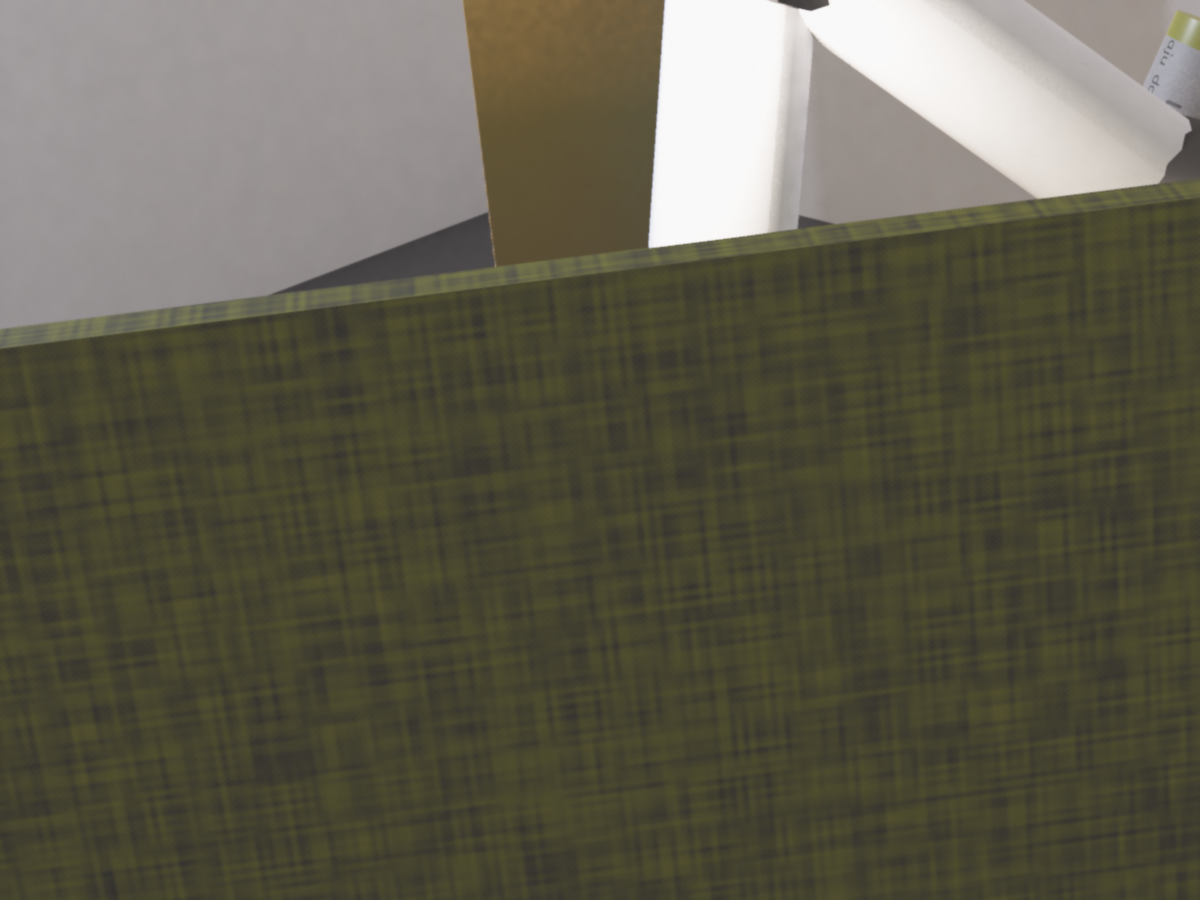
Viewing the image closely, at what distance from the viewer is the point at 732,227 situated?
1.330 meters

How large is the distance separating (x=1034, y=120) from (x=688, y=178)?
174 millimetres

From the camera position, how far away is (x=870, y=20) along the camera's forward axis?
1299 millimetres

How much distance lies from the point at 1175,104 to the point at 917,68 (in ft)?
0.955

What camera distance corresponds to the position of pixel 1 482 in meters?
0.946

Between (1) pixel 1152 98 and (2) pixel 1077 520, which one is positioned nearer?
(2) pixel 1077 520

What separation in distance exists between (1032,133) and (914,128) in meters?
3.159

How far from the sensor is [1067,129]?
1.308 meters

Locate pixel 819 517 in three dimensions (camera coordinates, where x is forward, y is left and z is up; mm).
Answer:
(980, -81, -25)

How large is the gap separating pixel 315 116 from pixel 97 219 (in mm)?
459

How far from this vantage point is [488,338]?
94.0 centimetres

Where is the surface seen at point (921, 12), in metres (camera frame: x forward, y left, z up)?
(1.296, -0.157, 0.214)

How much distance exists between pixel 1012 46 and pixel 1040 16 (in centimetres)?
3.3

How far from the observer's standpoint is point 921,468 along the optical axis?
3.200 ft

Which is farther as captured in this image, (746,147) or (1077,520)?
(746,147)

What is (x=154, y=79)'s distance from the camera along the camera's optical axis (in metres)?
4.355

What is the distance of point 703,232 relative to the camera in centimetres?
133.2

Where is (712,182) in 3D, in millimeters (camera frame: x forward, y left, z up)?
(1325, -56, 134)

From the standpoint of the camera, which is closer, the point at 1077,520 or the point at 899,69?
the point at 1077,520

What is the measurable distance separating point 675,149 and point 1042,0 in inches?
115.08

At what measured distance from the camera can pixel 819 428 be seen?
0.965 meters
